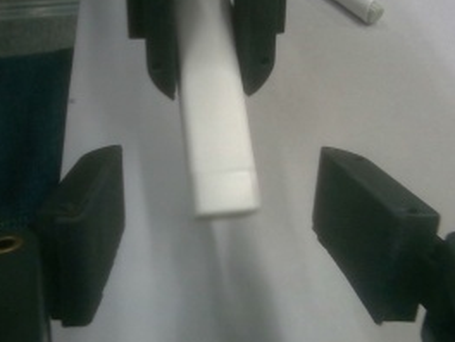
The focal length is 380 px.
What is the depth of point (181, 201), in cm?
15.3
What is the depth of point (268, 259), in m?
0.139
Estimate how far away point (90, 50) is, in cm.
20.9
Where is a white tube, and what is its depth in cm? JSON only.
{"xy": [211, 90], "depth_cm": 11.4}
